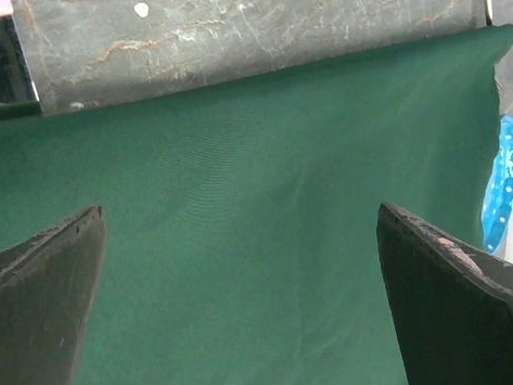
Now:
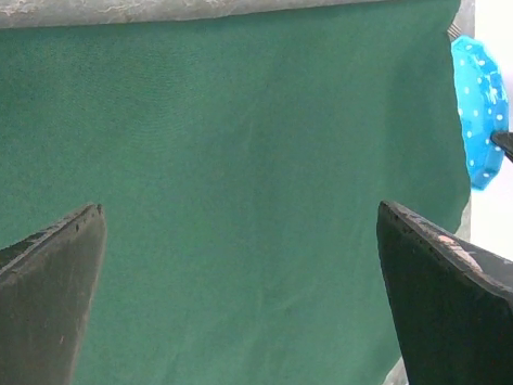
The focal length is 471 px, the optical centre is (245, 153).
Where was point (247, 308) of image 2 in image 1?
[285, 354]
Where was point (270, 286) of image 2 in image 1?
[308, 331]
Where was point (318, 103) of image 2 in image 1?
[367, 145]
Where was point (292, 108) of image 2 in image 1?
[342, 154]
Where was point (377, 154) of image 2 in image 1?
[421, 191]
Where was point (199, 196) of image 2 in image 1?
[247, 250]
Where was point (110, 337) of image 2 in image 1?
out of view
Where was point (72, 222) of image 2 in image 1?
on the gripper
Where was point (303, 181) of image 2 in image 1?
[347, 225]
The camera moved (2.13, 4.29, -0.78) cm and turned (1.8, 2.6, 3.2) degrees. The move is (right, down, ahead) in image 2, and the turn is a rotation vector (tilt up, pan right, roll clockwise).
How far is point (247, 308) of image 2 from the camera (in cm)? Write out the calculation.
Match in image 1: (285, 354)
Lens distortion: small
With the camera's turn undone = (285, 354) rotated by (-1.8, -2.6, -3.2) degrees = (276, 369)
Parallax in y = 369 - 308 = 61 px
Pixels from centre = 369 - 153 = 216 px
Depth = (focal length * move down - pixels from centre * move ahead) / parallax = (471 * 4.29 - 216 * (-0.78)) / 61 = (2020.59 - (-168.48)) / 61 = 2189.07 / 61 = 35.9 cm
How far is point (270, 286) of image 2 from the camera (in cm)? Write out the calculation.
Match in image 1: (308, 331)
Lens distortion: small
With the camera's turn undone = (308, 331) rotated by (-1.8, -2.6, -3.2) degrees = (297, 344)
Parallax in y = 344 - 286 = 58 px
Pixels from centre = 344 - 153 = 191 px
Depth = (focal length * move down - pixels from centre * move ahead) / parallax = (471 * 4.29 - 191 * (-0.78)) / 58 = (2020.59 - (-148.98)) / 58 = 2169.57 / 58 = 37.4 cm
